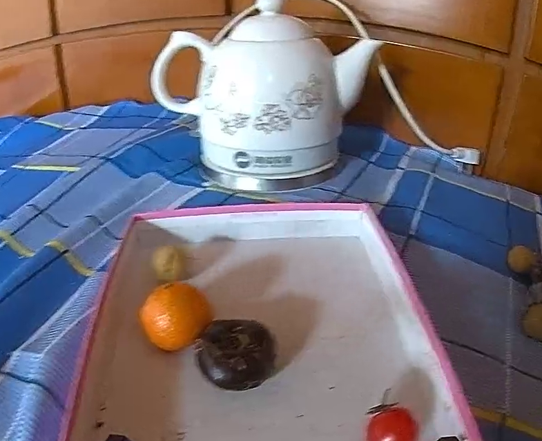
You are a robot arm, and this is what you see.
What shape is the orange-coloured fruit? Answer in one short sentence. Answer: The orange-coloured fruit is round.
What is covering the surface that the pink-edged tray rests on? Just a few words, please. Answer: a blue checked cloth
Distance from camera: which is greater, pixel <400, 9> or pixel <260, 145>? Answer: Pixel <400, 9>
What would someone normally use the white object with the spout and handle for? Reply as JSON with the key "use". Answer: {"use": "boiling and pouring water"}
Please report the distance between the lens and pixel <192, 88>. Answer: 0.658m
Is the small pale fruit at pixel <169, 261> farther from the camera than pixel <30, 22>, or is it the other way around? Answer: Pixel <30, 22>
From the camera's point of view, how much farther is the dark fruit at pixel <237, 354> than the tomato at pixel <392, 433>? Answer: 0.038m
